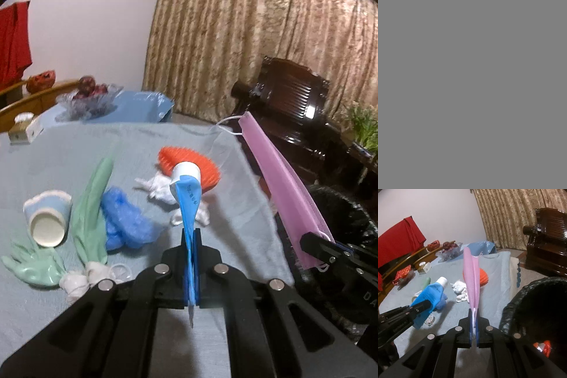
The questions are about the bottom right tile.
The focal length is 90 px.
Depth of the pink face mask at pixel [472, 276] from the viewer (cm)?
approx. 14.2 cm

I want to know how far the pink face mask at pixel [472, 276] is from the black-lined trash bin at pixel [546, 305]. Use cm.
approx. 26.5 cm

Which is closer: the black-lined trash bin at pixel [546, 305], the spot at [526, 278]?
the black-lined trash bin at pixel [546, 305]

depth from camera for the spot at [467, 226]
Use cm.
approx. 193.7 cm

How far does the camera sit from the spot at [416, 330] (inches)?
approx. 8.7 in

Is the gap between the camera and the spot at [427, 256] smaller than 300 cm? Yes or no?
yes

